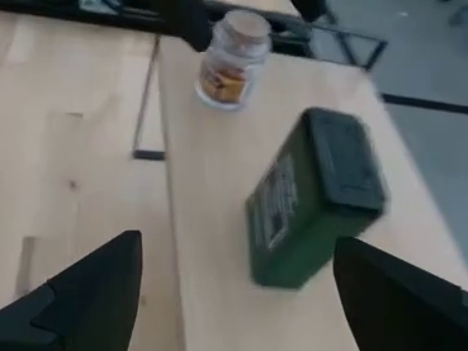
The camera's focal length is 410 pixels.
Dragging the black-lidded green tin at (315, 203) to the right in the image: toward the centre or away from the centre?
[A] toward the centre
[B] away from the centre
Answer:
B
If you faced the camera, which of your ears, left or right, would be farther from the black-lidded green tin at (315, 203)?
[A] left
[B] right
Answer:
B
